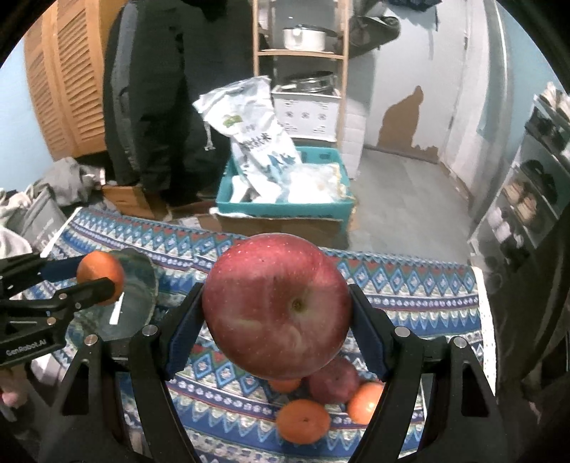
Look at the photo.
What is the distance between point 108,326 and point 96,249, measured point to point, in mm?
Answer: 236
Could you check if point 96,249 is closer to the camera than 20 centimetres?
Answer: No.
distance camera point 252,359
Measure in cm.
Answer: 7.6
